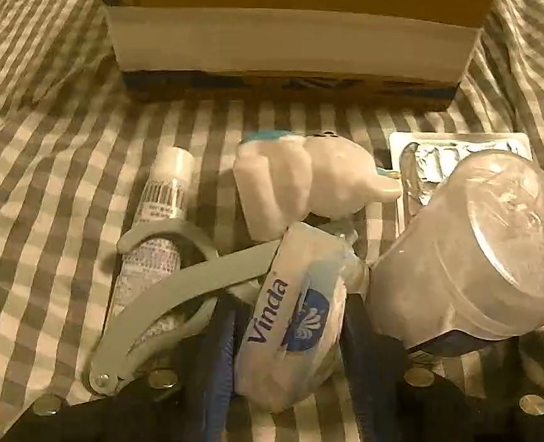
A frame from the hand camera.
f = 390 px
Question: So how far away from us is the white tube in this picture?
Answer: 16.8 centimeters.

Question: Can you see a small tissue pack? Write 1 for yes and 0 for no.
Answer: 1

Question: how far is it the spot at (182, 292) to the spot at (351, 415)
Answer: 8.3 centimeters.

